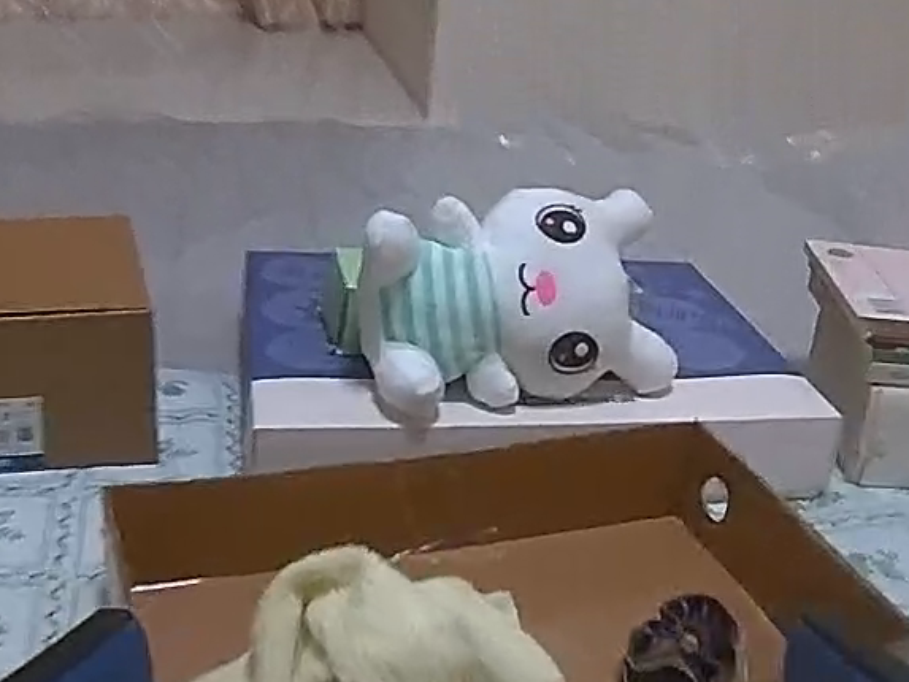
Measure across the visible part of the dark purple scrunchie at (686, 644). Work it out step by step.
Physical size: about 5.8 cm
Opposite edges: (621, 661), (742, 635)
Apparent size = sqrt((742 - 621)^2 + (661 - 635)^2) = 124 px
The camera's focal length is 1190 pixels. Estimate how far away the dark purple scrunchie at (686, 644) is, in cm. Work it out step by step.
Depth = focal length * physical size / apparent size = 1190 * 5.8 / 124 = 55.7 cm
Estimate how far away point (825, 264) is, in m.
0.818
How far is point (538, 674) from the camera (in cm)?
50.2
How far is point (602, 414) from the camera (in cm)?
67.8
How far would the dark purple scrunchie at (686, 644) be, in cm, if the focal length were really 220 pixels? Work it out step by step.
Depth = focal length * physical size / apparent size = 220 * 5.8 / 124 = 10.3 cm
